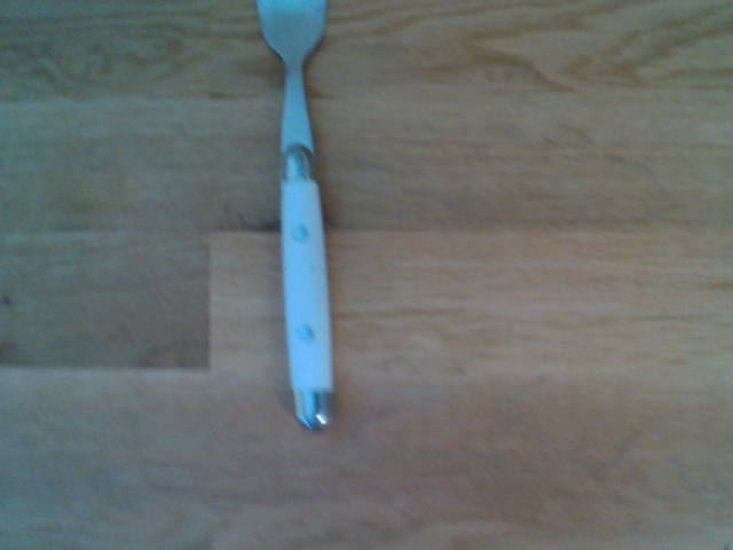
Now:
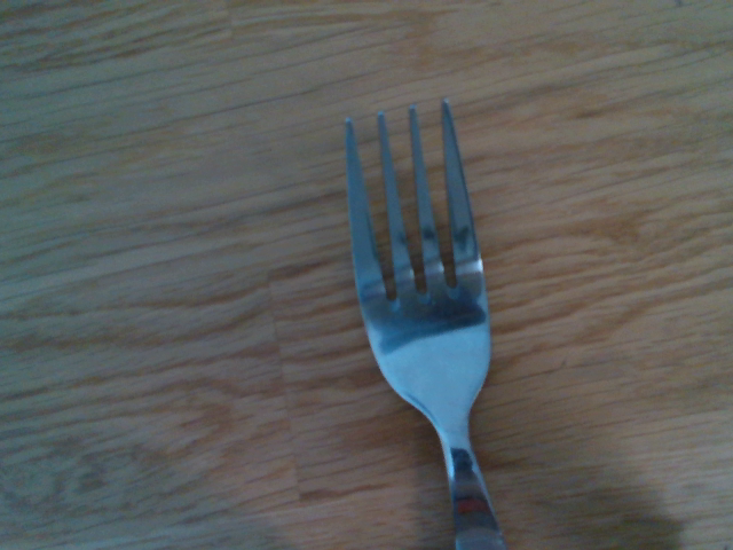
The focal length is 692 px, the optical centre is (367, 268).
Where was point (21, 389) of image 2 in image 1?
[77, 17]
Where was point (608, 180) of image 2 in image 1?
out of view
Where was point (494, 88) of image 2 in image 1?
out of view
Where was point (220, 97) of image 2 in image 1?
out of view
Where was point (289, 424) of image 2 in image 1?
[210, 55]
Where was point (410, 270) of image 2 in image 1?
out of view
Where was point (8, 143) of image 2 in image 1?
out of view
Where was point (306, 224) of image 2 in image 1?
out of view
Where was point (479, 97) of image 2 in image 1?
out of view
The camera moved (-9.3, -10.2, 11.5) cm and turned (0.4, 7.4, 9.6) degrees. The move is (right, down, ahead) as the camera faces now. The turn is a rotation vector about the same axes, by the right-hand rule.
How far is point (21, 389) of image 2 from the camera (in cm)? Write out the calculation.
In image 1: (77, 17)
Lens distortion: small
With the camera's turn undone = (77, 17) rotated by (-0.4, -7.4, -9.6) degrees = (-75, 68)
Parallax in y = 68 − 389 = -321 px
Pixels from centre = 68 − 268 = -200 px
Depth = (focal length × move down − pixels from centre × move ahead) / parallax = (692 × (-10.2) − (-200) × 11.5) / (-321) = (-7058.4 − (-2300)) / (-321) = -4758.4 / (-321) = 14.8 cm
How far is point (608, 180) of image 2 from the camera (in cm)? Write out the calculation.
In image 1: out of view, so can't triangulate
Depth ≈ 15.8 cm
